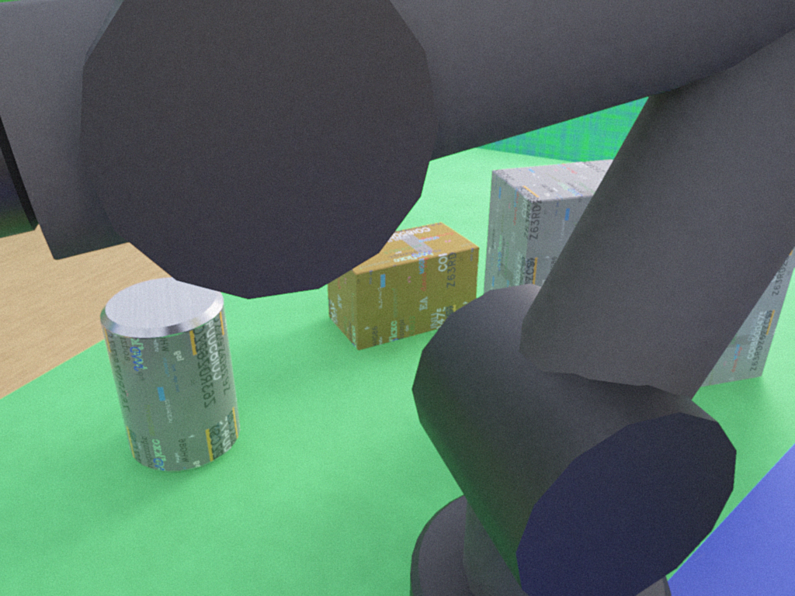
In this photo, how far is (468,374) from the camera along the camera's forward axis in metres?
0.295

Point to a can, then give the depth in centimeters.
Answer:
(172, 373), 41.7 centimeters

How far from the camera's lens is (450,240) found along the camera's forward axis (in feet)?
2.008

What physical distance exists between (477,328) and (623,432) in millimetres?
87

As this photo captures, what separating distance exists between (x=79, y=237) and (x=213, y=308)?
23.1cm

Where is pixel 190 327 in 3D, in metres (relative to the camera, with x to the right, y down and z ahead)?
(-0.122, 0.017, 0.412)

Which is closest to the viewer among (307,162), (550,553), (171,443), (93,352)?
(307,162)

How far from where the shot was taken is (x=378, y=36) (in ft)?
0.613

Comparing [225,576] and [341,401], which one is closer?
[225,576]

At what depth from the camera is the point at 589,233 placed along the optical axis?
0.268 meters

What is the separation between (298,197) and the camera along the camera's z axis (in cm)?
19.9

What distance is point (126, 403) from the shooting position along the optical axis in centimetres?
43.5

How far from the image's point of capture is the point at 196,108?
0.588ft

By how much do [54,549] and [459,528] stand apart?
0.765 feet

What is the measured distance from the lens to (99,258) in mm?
2835

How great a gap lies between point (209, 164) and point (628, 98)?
139 millimetres

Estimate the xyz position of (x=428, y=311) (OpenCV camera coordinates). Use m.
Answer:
(0.027, 0.012, 0.604)

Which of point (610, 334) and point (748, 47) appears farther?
point (610, 334)
